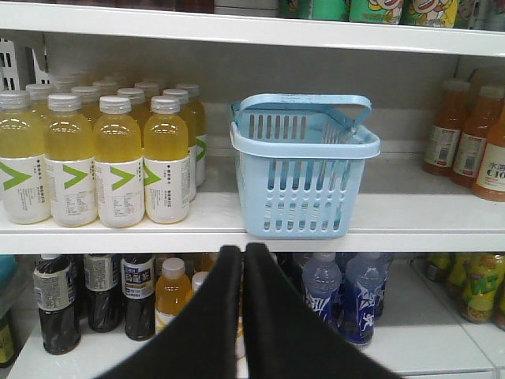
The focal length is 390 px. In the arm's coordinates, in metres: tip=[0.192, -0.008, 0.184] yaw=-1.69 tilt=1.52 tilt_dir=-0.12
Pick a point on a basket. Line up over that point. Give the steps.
Basket: at (304, 147)
Going straight down, the gripper lands: below the image
Error right in the image: about 0.087 m
Error up in the image: about 0.355 m
Image right, in the arm's axes = (cos(yaw), sin(yaw)) = (cos(-1.69), sin(-1.69)) = (-0.119, -0.993)
Image up, in the arm's axes = (-sin(yaw), cos(yaw)) = (0.993, -0.119)
Move = error right * image right + error up * image up = 0.087 * (-0.119, -0.993) + 0.355 * (0.993, -0.119) = (0.342, -0.129) m
Goal = tip + move = (0.192, -0.008) + (0.342, -0.129) = (0.534, -0.137) m
Length of the move = sqrt(0.342^2 + (-0.129)^2) = 0.366 m
Lined up before the move (within 0.02 m)? 0.366 >= 0.02, so no
